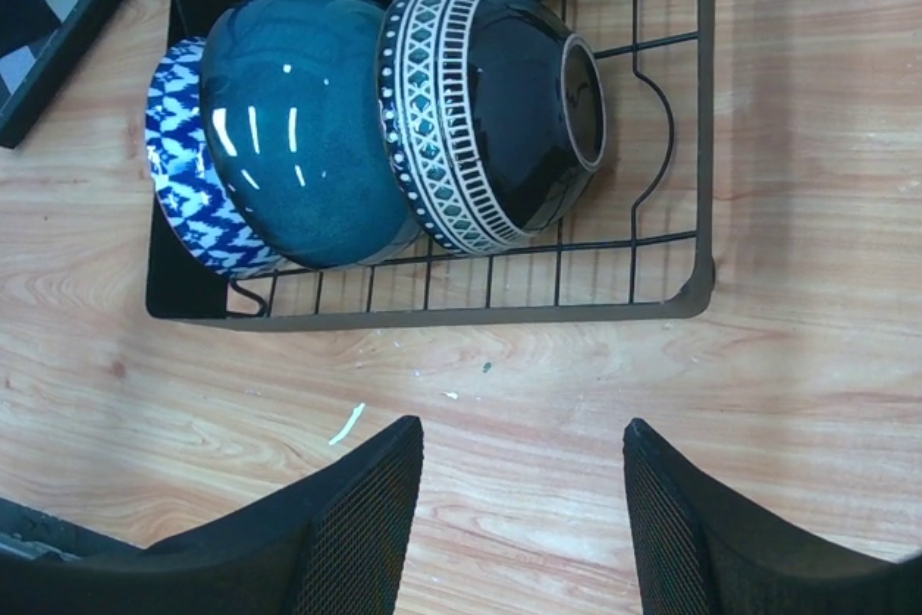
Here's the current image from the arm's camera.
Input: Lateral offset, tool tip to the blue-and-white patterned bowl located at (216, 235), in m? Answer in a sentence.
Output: Compared with the fingertips, the blue-and-white patterned bowl located at (216, 235) sits off to the side by 0.145 m left.
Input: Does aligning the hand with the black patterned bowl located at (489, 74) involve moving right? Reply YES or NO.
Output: NO
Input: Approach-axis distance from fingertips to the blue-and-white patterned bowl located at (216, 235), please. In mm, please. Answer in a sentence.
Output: The along-axis distance from the fingertips to the blue-and-white patterned bowl located at (216, 235) works out to 142 mm.
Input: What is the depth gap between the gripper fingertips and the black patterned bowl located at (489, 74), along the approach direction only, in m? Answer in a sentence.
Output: The black patterned bowl located at (489, 74) lies ahead of the gripper tips, along the gripper axis, by 0.135 m.
